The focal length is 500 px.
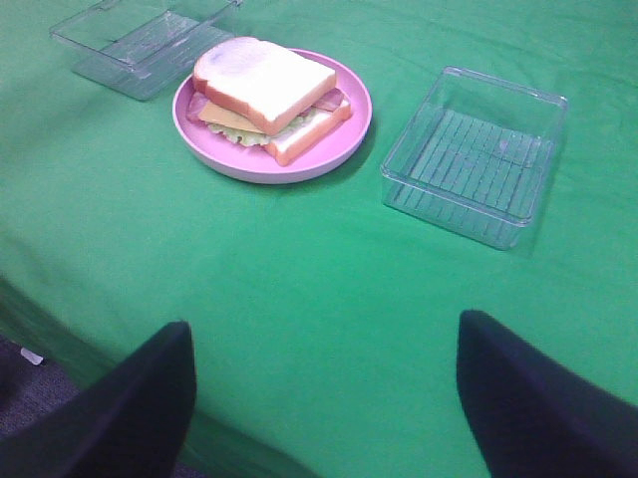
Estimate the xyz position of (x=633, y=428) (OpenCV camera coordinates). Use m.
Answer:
(0.044, 0.029, 0.070)

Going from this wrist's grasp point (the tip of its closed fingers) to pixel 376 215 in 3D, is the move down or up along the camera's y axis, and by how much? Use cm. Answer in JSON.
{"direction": "up", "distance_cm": 3.6}

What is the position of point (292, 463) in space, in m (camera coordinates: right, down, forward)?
(-0.017, 0.160, 0.329)

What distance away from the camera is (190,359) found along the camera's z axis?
4.55 inches

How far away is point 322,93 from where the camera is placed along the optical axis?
52.1 centimetres

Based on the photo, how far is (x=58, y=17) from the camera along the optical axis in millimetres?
652

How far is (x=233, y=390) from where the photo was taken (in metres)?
0.352

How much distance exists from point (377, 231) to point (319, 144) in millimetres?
120

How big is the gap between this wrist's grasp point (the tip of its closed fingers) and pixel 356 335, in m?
0.268

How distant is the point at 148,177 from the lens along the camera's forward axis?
0.478 metres

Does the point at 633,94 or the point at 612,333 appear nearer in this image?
the point at 612,333

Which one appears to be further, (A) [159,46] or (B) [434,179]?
(A) [159,46]

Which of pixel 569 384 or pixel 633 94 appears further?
pixel 633 94

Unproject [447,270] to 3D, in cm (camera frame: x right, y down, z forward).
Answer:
(10.9, 4.2, 42.3)

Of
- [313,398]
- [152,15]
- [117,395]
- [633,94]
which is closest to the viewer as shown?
[117,395]

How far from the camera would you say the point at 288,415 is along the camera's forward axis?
13.45 inches

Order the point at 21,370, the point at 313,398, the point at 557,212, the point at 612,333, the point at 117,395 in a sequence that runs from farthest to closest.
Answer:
the point at 21,370
the point at 557,212
the point at 612,333
the point at 313,398
the point at 117,395

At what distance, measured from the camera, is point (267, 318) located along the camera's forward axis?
0.387m

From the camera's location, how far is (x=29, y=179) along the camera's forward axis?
470mm

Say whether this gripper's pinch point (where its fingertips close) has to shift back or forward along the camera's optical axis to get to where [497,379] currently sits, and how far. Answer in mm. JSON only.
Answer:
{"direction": "back", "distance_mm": 23}

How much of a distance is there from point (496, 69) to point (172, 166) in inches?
16.03

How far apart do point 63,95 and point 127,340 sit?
1.033 feet

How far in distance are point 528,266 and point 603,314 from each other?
65mm

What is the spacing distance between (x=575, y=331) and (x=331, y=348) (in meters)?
0.191

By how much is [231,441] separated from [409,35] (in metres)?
0.537

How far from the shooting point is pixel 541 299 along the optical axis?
408 mm

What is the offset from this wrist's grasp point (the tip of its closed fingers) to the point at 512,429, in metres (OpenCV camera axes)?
(0.036, 0.007, -0.027)
